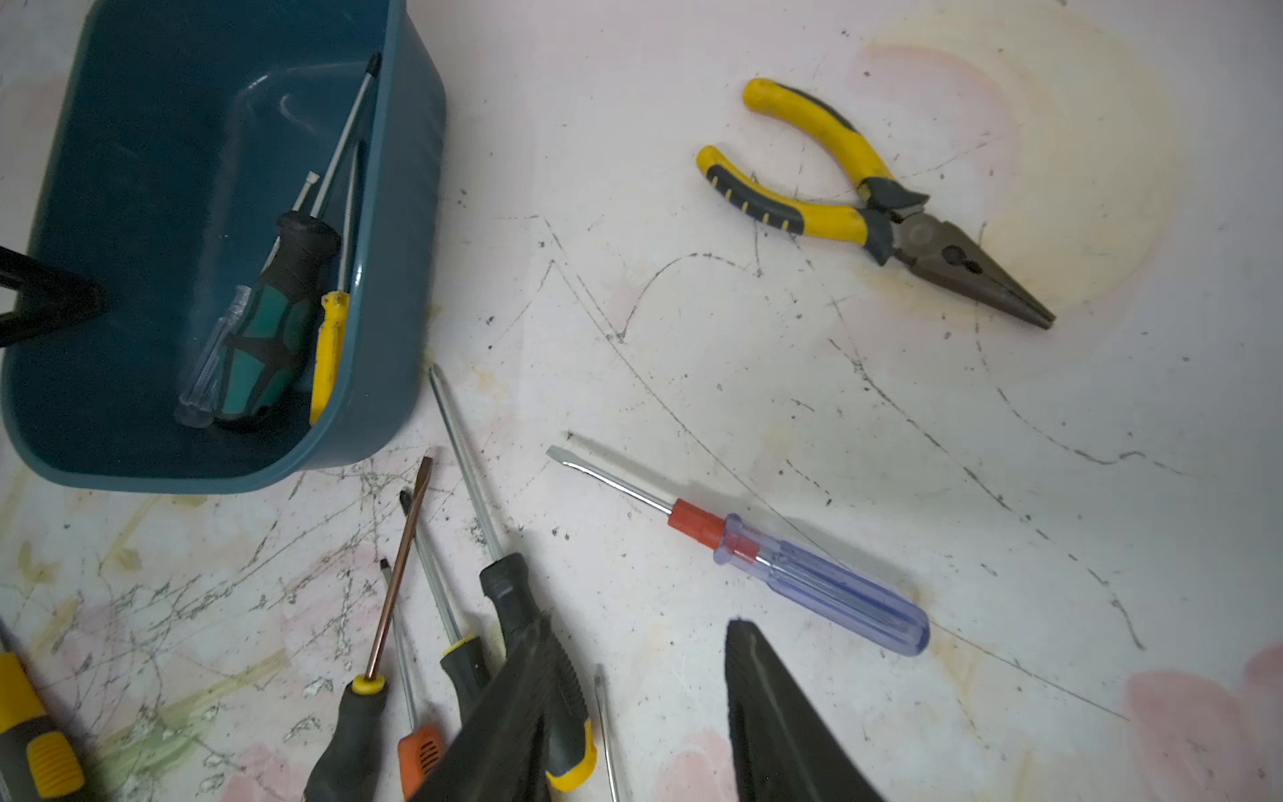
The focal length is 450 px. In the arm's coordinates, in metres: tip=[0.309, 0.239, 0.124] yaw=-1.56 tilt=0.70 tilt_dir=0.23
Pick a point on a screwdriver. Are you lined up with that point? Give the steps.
Screwdriver: at (866, 608)
Going straight down, the gripper lands at: (682, 571)
Gap right in the image ≈ 0.070 m
Gap up in the image ≈ -0.008 m
Image right, in the arm's axes = (cos(yaw), sin(yaw)) = (cos(-1.56), sin(-1.56)) = (0.011, -1.000)
Image up, in the arm's axes = (-sin(yaw), cos(yaw)) = (1.000, 0.011)
Move = gap right × image right + gap up × image up = 0.070 × (0.011, -1.000) + (-0.008) × (1.000, 0.011) = (-0.007, -0.070) m
Goal = tip + move = (0.309, 0.239) + (-0.007, -0.070) = (0.302, 0.169) m
Distance to move = √((-0.007)² + (-0.070)²) = 0.070 m
Lined up (within 0.02 m)? 0.070 ≥ 0.02, so no
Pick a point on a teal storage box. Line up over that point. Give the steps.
Teal storage box: at (211, 93)
Going straight down, the gripper lands at: (682, 571)
Gap right in the image ≈ -0.268 m
Gap up in the image ≈ 0.244 m
Image right, in the arm's axes = (cos(yaw), sin(yaw)) = (cos(-1.56), sin(-1.56)) = (0.011, -1.000)
Image up, in the arm's axes = (-sin(yaw), cos(yaw)) = (1.000, 0.011)
Move = gap right × image right + gap up × image up = -0.268 × (0.011, -1.000) + 0.244 × (1.000, 0.011) = (0.241, 0.271) m
Goal = tip + move = (0.309, 0.239) + (0.241, 0.271) = (0.550, 0.510) m
Distance to move = √(0.241² + 0.271²) = 0.363 m
Lined up to begin with (within 0.02 m)? 0.363 ≥ 0.02, so no
